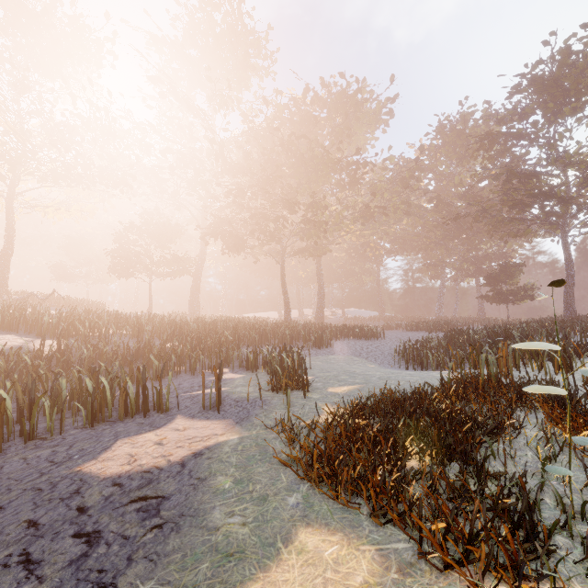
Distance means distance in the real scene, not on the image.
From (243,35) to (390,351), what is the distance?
4181 centimetres

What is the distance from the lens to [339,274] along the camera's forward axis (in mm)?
67125

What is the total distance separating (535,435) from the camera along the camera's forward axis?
4.42m

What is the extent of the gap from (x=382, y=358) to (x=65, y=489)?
16.3m

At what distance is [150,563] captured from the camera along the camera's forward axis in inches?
103

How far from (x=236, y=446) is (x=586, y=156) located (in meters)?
44.9

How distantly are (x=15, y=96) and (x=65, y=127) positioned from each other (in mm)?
10170

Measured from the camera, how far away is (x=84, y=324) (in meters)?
16.1

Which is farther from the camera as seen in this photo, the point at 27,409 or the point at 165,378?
the point at 165,378

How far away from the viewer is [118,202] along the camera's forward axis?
55.4 meters

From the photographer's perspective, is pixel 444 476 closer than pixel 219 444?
Yes

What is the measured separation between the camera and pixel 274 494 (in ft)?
11.7

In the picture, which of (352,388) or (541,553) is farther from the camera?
(352,388)

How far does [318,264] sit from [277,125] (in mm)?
19451

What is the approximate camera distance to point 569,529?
271 centimetres

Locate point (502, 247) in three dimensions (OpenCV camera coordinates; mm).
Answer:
(35302, -7871, 49875)

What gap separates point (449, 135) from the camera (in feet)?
155

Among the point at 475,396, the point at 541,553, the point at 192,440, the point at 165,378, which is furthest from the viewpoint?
the point at 165,378

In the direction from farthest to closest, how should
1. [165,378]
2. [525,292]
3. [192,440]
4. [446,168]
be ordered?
[446,168], [525,292], [165,378], [192,440]

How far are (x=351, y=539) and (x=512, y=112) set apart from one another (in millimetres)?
39017

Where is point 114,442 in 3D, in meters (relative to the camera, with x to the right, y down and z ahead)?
(-3.34, 2.76, 5.47)

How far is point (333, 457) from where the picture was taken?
3896mm

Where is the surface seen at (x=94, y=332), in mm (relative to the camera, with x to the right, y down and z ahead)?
(-10949, 2089, 16109)
